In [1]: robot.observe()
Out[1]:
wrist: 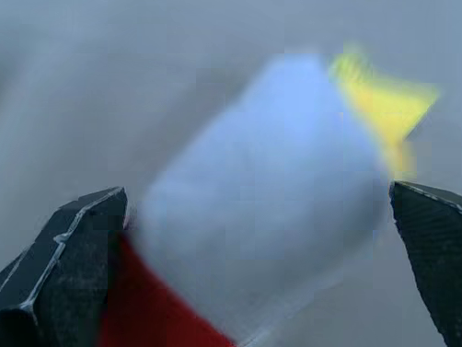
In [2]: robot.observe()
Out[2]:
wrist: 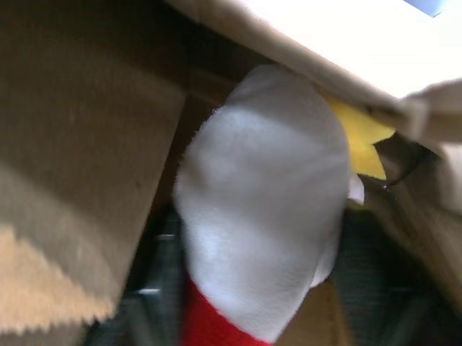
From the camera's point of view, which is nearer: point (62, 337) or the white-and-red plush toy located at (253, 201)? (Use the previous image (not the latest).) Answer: point (62, 337)
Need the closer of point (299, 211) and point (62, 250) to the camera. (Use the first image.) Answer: point (62, 250)
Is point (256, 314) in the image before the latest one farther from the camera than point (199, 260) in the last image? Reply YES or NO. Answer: YES
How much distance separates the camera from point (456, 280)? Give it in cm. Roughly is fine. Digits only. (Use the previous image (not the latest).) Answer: 7
